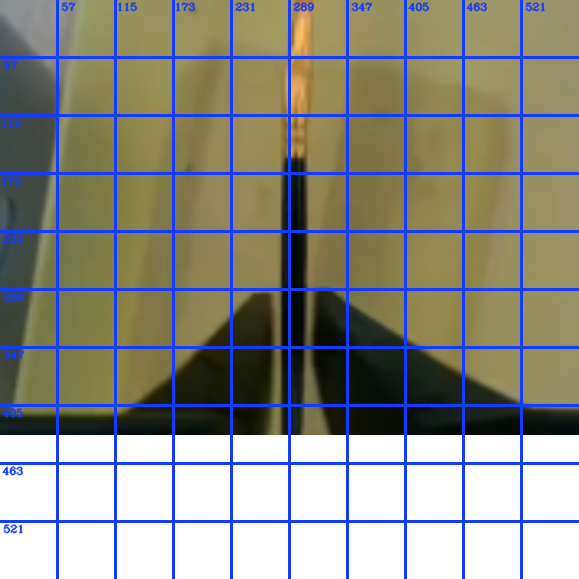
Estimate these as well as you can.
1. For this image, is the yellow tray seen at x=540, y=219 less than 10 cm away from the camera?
No.
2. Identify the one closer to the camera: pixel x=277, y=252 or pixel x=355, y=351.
Pixel x=355, y=351.
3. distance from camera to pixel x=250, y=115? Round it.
16 cm.
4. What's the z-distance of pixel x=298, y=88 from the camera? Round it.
16 cm.
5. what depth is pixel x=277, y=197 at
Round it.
16 cm.
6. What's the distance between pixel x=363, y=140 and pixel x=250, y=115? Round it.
4 cm.
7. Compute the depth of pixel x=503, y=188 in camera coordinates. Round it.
17 cm.
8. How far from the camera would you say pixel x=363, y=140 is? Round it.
16 cm.
